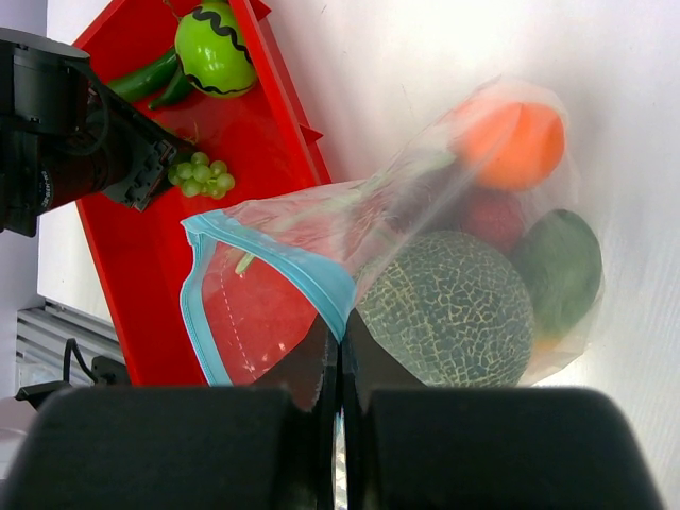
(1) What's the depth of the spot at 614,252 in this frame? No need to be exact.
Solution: 0.31 meters.
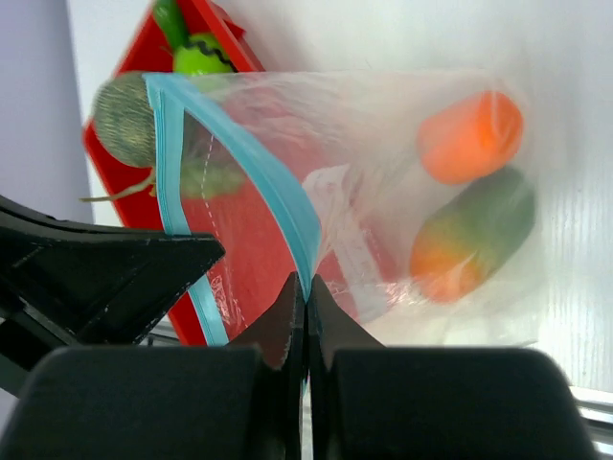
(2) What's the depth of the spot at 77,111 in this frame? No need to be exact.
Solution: 0.72 meters.
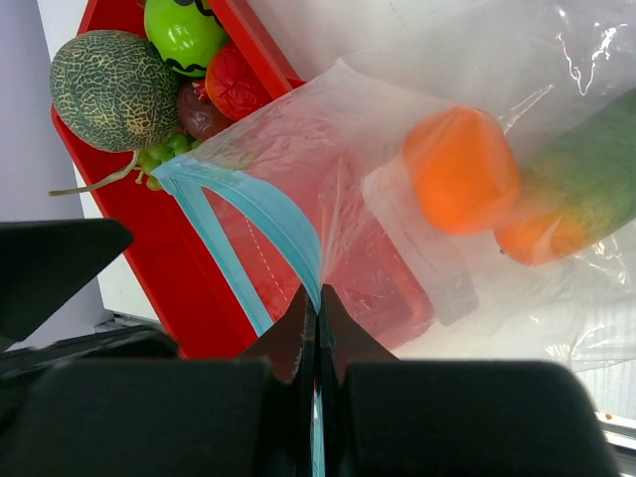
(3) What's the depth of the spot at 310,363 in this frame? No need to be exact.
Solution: 0.08 meters.
